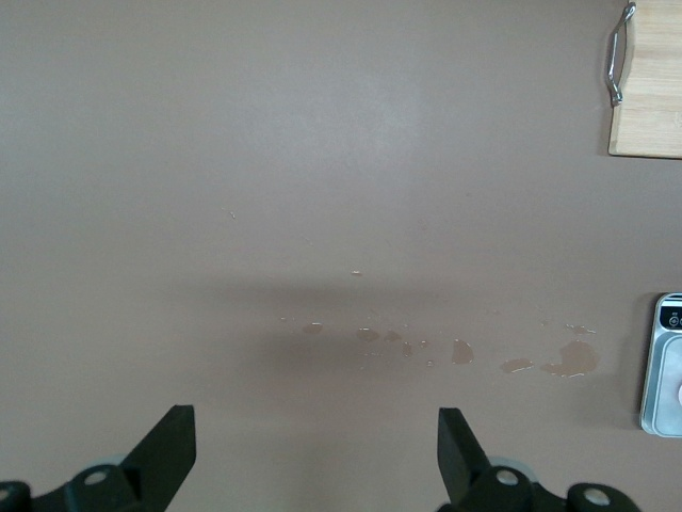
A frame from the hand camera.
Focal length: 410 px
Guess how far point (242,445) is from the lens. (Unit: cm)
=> I'd estimate 59.6 centimeters.
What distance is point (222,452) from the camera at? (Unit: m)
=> Around 0.598 meters.
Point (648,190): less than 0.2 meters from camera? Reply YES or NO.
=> NO
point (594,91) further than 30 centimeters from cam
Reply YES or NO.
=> YES
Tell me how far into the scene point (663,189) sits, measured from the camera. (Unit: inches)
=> 21.2 inches or so.
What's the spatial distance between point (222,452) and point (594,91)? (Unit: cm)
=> 70.3 centimeters or so.
